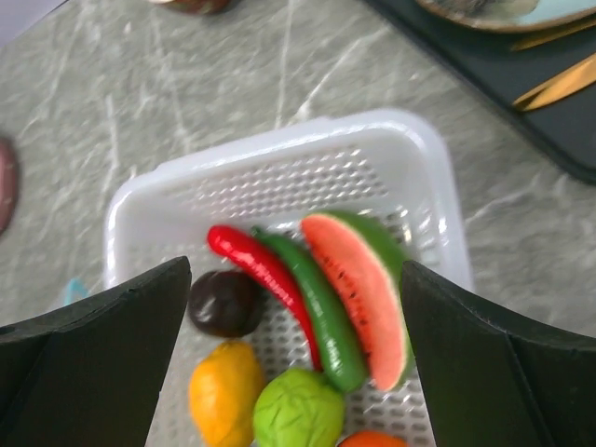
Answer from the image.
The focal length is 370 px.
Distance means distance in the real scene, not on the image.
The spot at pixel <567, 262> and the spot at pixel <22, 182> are 67.9 cm apart.
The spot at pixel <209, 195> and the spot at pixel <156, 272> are 17.3 cm apart.
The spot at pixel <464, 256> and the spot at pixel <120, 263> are 25.3 cm apart.
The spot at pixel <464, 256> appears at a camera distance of 18.2 cm.
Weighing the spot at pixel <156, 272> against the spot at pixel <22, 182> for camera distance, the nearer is the spot at pixel <156, 272>.
